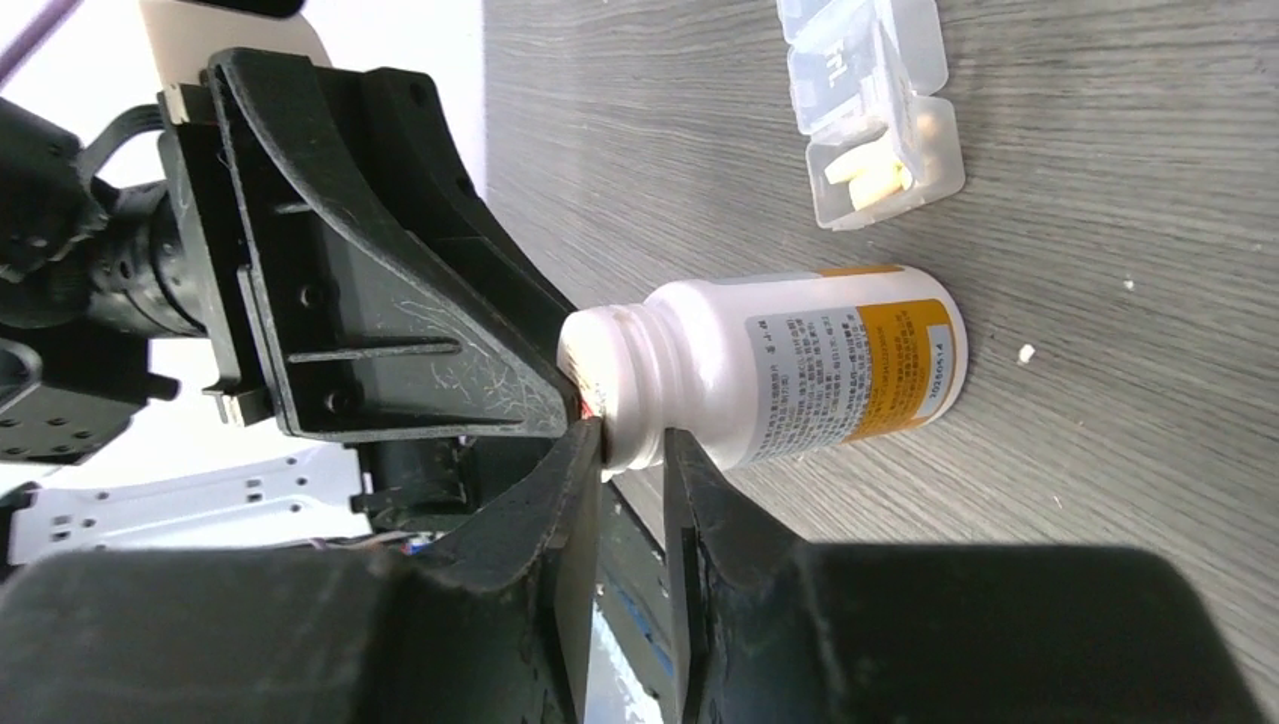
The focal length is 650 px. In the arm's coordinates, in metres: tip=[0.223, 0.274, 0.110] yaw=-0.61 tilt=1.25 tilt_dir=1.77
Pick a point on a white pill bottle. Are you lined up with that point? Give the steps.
White pill bottle: pixel (788, 362)
Spot straight below the gripper: (941, 399)
Gap right in the picture ≈ 0.010 m (as if seen from straight overhead; perspective puts the point's pixel left of the landing spot)
Gap up in the picture ≈ 0.017 m
Picture right, in the arm's axes = (cos(yaw), sin(yaw)) = (cos(-0.61), sin(-0.61)) = (0.820, -0.573)
Picture up, in the arm's axes = (-sin(yaw), cos(yaw)) = (0.573, 0.820)
Move = gap right · picture right + gap up · picture up = 0.010 · (0.820, -0.573) + 0.017 · (0.573, 0.820) = (0.018, 0.008) m
Target = tip + move = (0.223, 0.274) + (0.018, 0.008) = (0.241, 0.282) m
Length of the move = √(0.018² + 0.008²) = 0.01970 m
Lined up (within 0.02 m)? 0.01970 < 0.02, so yes
